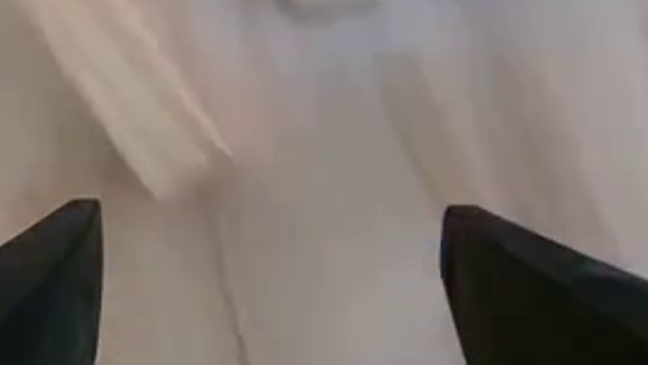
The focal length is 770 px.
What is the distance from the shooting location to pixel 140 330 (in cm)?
21.3

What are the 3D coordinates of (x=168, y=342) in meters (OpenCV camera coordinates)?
(-0.044, 0.044, 0.214)

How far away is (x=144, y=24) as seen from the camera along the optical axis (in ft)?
0.668

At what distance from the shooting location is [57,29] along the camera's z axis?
0.665ft

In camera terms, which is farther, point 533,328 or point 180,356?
point 180,356

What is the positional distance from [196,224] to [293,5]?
65mm

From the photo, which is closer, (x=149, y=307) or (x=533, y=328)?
(x=533, y=328)

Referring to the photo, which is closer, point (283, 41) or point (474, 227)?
point (474, 227)

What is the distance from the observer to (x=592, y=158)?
213 millimetres

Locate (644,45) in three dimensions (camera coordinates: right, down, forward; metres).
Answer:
(0.082, -0.036, 0.210)

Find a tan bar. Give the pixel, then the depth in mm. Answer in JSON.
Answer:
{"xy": [118, 69], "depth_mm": 205}

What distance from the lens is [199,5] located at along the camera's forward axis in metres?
0.204

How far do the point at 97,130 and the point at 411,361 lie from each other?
106 mm

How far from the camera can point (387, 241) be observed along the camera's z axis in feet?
0.700

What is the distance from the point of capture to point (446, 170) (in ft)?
0.695

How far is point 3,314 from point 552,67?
0.565ft

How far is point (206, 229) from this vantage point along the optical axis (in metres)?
0.211

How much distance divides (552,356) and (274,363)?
0.458ft
